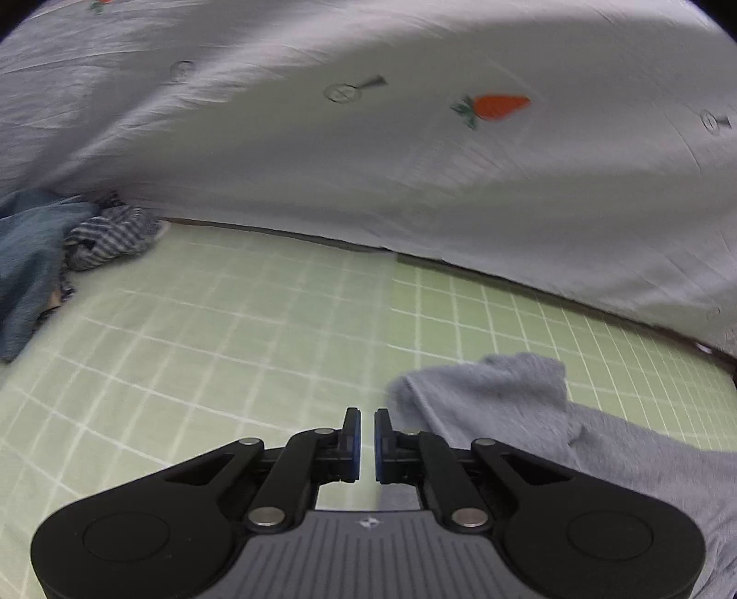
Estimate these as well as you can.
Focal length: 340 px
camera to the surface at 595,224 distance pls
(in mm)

302 millimeters

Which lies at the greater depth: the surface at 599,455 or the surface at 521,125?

The surface at 521,125

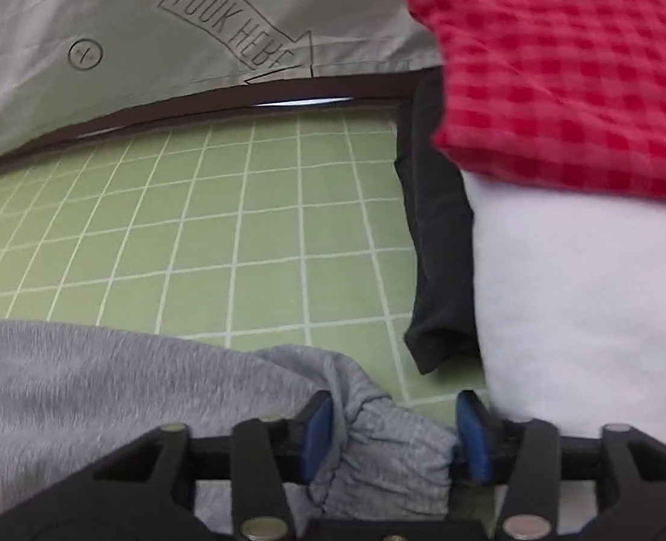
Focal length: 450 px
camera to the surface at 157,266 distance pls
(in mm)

242 millimeters

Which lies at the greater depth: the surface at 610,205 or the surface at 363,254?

The surface at 363,254

